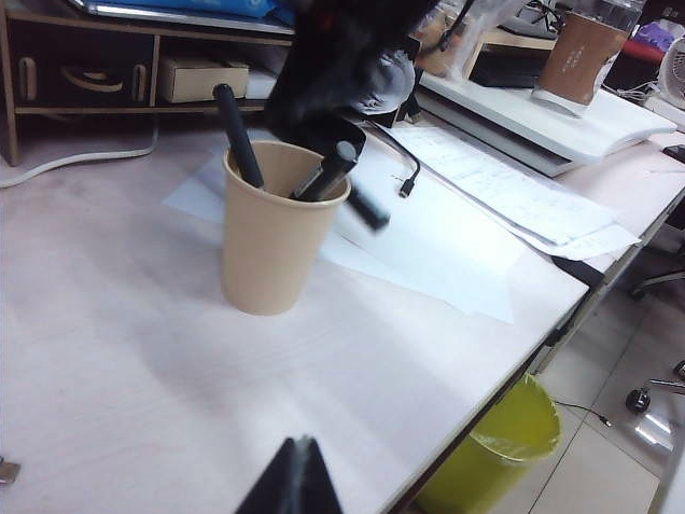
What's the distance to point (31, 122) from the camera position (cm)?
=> 42.3
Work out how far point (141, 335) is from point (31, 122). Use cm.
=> 26.4
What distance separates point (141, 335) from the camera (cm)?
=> 27.7
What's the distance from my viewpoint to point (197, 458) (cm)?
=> 22.9
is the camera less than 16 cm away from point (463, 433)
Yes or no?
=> No
